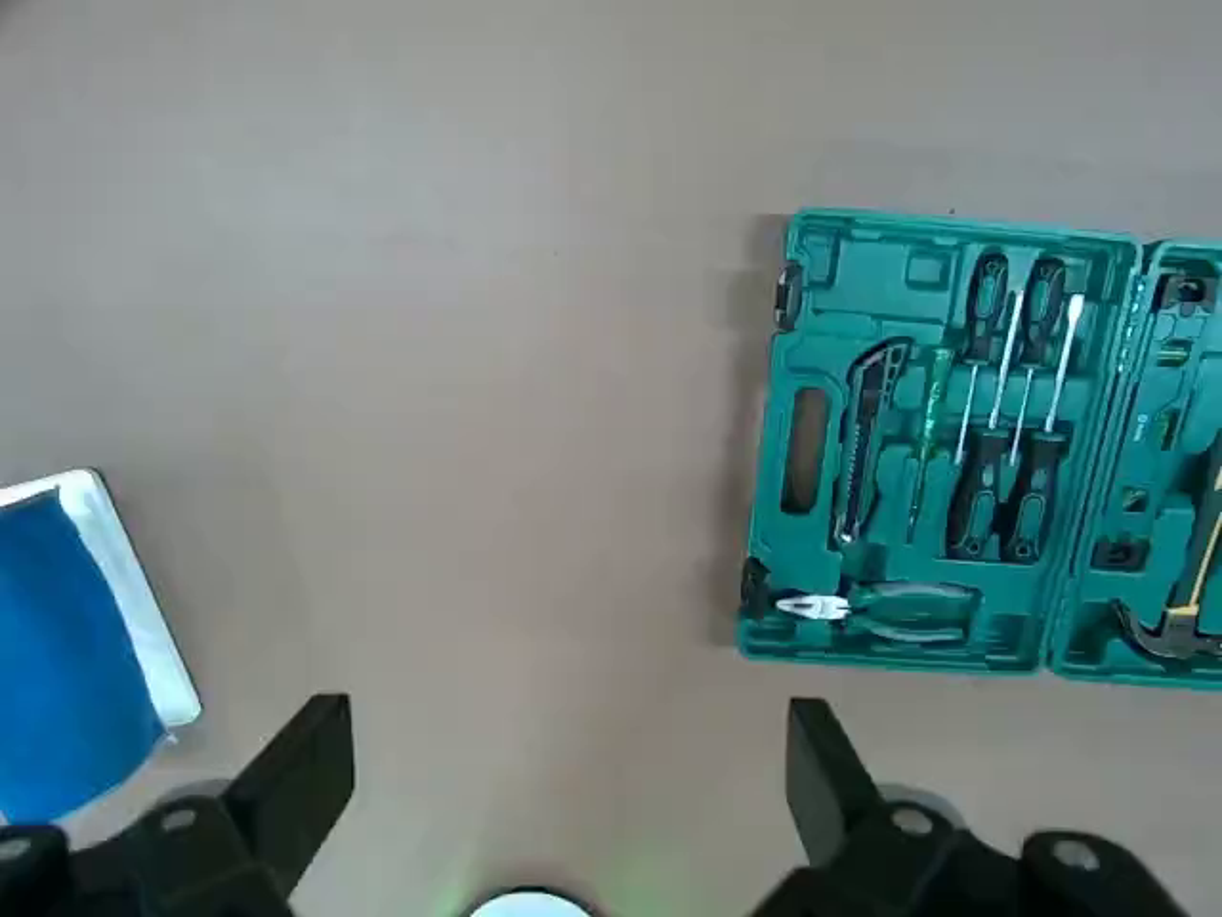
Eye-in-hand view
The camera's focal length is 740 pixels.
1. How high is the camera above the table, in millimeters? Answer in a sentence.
It's 586 mm up.
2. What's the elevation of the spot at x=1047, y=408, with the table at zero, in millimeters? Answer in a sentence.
Its height is 27 mm.
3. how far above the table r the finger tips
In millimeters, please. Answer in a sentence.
The tips are 448 mm up.
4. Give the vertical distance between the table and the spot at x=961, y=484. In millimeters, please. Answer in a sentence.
Its height is 27 mm.
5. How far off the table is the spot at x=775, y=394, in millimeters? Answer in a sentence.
It's 27 mm up.
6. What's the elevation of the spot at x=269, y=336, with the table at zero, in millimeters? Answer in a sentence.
It's 0 mm up.
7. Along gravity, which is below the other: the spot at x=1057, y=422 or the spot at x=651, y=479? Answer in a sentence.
The spot at x=651, y=479 is lower.
